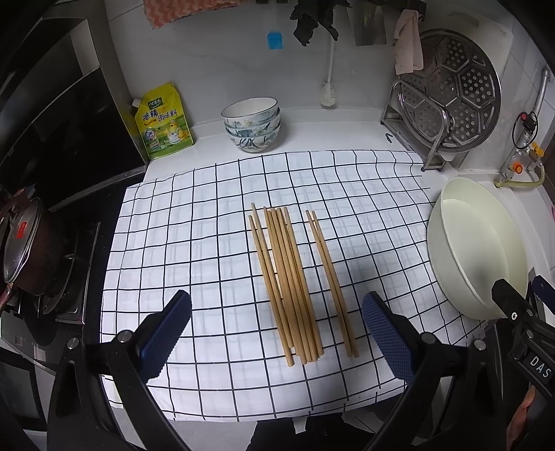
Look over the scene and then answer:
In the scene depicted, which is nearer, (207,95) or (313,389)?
(313,389)

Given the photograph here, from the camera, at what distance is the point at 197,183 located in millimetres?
384

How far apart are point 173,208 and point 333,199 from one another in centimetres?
29.4

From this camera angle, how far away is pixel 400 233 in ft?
1.067

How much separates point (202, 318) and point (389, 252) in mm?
301

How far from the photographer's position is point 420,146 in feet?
1.341

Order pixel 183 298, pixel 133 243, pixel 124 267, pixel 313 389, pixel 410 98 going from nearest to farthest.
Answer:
pixel 183 298, pixel 313 389, pixel 124 267, pixel 133 243, pixel 410 98

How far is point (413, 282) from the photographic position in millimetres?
279

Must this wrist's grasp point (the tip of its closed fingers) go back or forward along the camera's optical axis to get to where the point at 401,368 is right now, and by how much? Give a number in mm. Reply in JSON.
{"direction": "back", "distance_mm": 71}

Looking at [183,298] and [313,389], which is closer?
[183,298]

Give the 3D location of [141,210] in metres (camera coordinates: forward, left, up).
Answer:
(0.361, 0.271, 0.045)

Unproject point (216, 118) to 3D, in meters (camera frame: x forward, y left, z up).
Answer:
(0.460, 0.151, 0.283)

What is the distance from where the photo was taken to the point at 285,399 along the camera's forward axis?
0.205m

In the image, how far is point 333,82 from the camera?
16.42 inches

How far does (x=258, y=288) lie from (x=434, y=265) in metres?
0.284

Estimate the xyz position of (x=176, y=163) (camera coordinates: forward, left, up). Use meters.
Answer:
(0.441, 0.237, 0.163)

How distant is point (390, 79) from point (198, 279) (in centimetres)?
65.4

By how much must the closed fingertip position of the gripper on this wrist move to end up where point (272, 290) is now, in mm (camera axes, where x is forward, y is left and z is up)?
(152, 6, -44)

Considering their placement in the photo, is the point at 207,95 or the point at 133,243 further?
the point at 207,95

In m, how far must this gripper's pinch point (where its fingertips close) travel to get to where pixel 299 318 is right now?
0.155

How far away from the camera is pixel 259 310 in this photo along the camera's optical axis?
270mm

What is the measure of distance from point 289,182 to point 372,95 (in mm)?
378

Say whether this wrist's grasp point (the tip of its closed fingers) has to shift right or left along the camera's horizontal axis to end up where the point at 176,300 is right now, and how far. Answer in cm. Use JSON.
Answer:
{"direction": "left", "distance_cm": 4.9}

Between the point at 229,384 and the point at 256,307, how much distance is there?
0.113 metres

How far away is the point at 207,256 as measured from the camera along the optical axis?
0.313m

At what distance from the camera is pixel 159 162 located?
0.447 meters

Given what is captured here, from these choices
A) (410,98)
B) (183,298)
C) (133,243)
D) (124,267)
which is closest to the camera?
(183,298)
